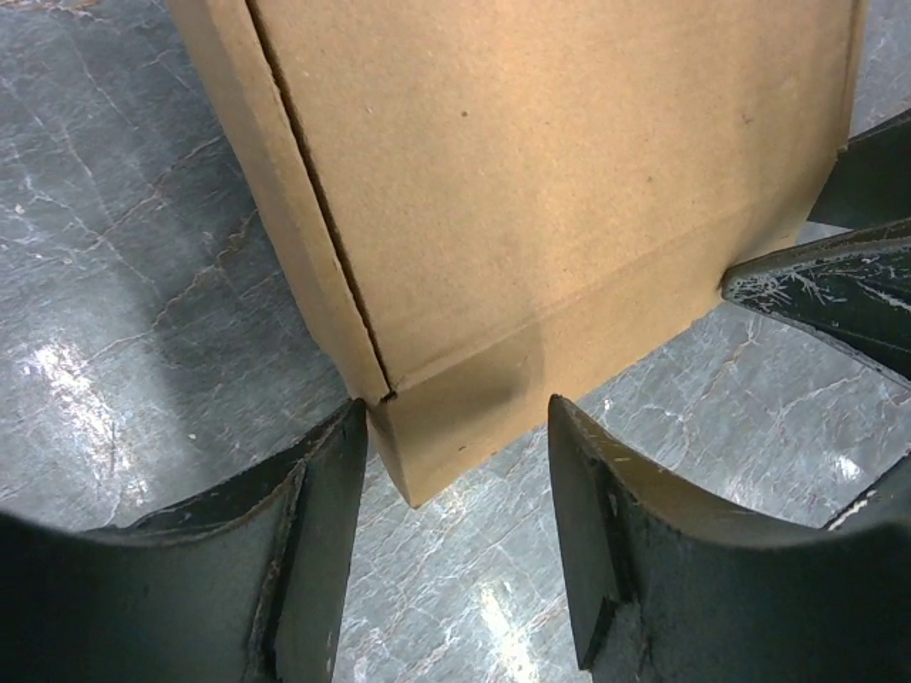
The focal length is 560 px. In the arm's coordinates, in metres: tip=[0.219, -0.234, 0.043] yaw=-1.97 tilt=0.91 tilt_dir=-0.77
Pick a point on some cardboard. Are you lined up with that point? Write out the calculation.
Cardboard: pixel (510, 191)
Going straight down, the gripper lands at: (455, 415)
Offset right in the image ≈ 0.004 m
Offset up in the image ≈ 0.056 m
Image right, in the arm's axes = (cos(yaw), sin(yaw)) = (cos(-1.97), sin(-1.97)) = (-0.389, -0.921)
Image up, in the arm's axes = (-sin(yaw), cos(yaw)) = (0.921, -0.389)
Move = offset right × image right + offset up × image up = 0.004 × (-0.389, -0.921) + 0.056 × (0.921, -0.389) = (0.050, -0.025) m
New position = tip + move = (0.219, -0.234) + (0.050, -0.025) = (0.269, -0.259) m
Distance to move = √(0.050² + (-0.025)²) = 0.056 m
Lined up (within 0.02 m)? 0.056 ≥ 0.02, so no
